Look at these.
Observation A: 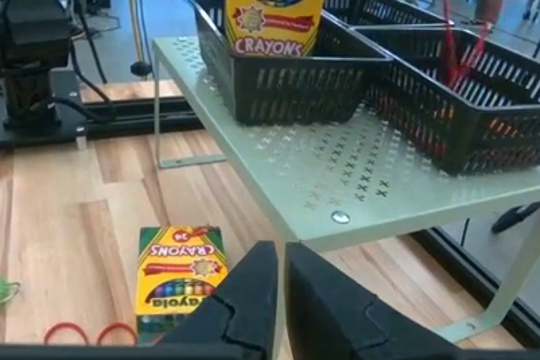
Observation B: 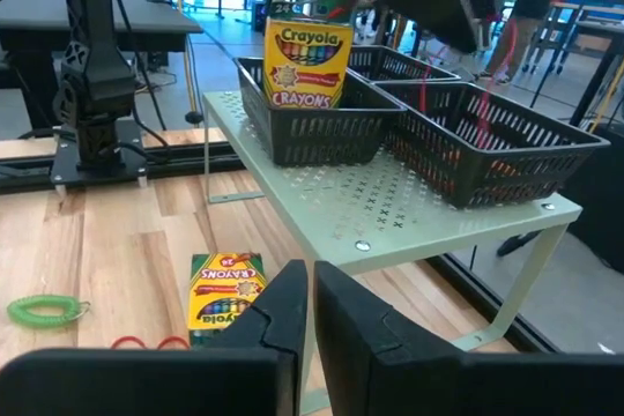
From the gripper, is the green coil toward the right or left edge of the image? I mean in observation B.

left

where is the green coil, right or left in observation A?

left

